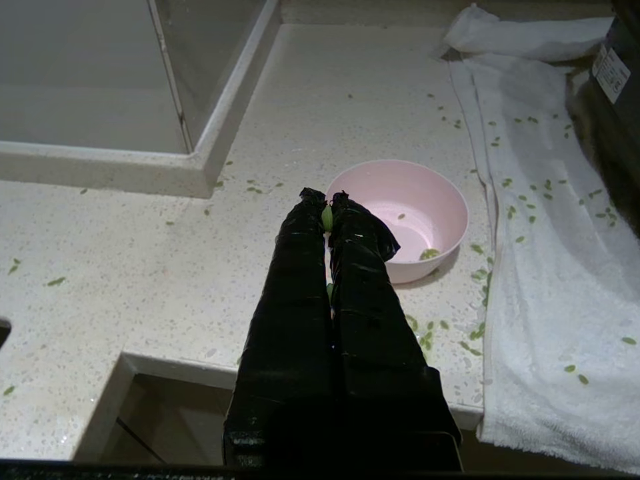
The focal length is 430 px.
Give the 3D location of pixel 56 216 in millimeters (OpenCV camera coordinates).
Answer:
(-274, -25, 425)

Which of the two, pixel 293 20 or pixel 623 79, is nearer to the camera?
pixel 623 79

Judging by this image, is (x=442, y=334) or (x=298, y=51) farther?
(x=298, y=51)

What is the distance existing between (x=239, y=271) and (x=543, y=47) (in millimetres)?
519

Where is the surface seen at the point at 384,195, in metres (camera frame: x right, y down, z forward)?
(0.063, -0.044, 0.437)

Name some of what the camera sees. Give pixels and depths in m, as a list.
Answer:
- bowl (407, 213): 0.432 m
- counter (120, 267): 0.386 m

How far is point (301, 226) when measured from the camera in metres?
0.127

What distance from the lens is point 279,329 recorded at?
0.290 feet

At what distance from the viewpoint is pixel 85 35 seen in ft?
1.095

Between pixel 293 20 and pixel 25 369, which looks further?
pixel 293 20

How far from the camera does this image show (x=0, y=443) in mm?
290

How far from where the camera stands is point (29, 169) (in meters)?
0.444

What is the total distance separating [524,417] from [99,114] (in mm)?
434

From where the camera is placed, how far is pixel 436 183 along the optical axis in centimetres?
41.1

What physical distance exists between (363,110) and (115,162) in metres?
0.306

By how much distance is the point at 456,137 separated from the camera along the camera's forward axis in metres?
0.520

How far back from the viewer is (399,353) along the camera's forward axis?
8.5 centimetres

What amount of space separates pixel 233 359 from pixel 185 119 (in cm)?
22.2
